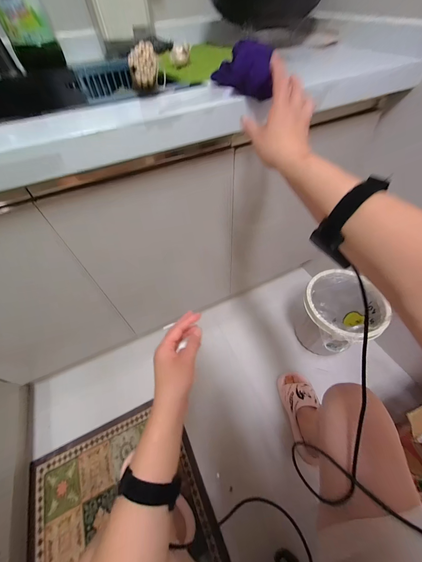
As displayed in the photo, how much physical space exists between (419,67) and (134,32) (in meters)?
0.751

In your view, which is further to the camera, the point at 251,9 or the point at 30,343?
the point at 30,343

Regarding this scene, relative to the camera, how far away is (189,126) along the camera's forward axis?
1.231ft

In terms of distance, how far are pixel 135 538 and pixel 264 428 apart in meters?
0.634

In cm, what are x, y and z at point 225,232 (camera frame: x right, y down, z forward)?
(4.9, -16.7, 76.5)

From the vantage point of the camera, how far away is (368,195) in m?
0.225

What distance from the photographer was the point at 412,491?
1.081 ft

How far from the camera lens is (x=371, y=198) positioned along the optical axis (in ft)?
0.729

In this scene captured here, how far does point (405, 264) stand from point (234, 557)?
87.2 centimetres

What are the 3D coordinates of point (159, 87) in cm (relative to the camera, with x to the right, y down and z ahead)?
(-9.6, -36.3, 41.4)

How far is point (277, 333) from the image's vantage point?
3.222 feet

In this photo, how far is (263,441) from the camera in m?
0.738

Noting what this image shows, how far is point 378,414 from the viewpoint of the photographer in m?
0.368

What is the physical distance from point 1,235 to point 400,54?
158.6 centimetres

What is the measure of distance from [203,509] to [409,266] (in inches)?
33.47

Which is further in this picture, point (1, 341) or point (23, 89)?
point (1, 341)

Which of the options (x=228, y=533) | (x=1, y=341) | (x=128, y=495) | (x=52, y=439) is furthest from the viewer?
(x=1, y=341)

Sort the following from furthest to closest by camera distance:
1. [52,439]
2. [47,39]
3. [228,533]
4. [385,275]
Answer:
[52,439], [228,533], [47,39], [385,275]

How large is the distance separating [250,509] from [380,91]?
125.2cm

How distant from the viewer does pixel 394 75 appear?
1.868ft

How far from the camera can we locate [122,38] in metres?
0.632

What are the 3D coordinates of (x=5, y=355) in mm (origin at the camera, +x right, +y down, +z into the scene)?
(-993, 363, 1066)

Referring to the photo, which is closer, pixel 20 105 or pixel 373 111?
pixel 373 111
